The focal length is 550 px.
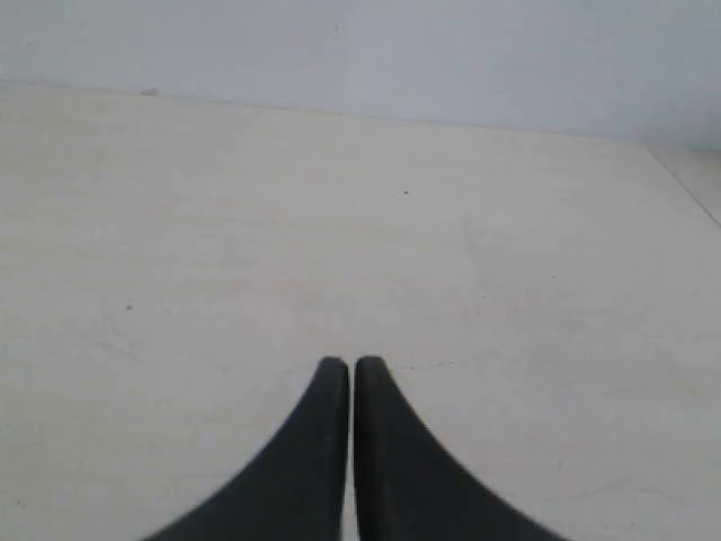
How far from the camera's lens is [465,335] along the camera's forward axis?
1.256 feet

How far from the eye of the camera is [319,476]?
73 mm

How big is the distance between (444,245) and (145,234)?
0.242 metres

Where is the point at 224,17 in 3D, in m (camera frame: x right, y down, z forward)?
(-0.144, -0.247, 0.600)

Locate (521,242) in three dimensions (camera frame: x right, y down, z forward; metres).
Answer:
(0.141, -0.004, 0.485)

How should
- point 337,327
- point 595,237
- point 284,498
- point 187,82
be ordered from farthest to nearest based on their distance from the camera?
point 187,82 → point 595,237 → point 337,327 → point 284,498

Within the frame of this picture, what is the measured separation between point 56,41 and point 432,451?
686 mm

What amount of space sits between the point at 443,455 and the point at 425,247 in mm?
389

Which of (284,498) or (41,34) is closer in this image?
(284,498)

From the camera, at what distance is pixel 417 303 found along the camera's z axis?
405 millimetres

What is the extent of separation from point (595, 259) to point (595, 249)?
1.7 centimetres

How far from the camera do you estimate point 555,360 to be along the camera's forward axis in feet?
1.223

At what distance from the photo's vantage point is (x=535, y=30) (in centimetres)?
60.9

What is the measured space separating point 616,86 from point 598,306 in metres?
0.347

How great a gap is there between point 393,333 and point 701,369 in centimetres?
21.0

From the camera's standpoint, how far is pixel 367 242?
1.511ft

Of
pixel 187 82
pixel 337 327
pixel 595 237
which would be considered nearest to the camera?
pixel 337 327

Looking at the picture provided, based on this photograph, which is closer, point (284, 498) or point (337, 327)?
point (284, 498)

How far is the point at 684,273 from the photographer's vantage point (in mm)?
473

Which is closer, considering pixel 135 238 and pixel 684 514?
pixel 684 514

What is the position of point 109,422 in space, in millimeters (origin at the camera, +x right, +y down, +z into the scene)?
(-133, 93, 300)

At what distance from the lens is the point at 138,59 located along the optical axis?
629mm

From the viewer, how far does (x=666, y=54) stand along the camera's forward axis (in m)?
0.629
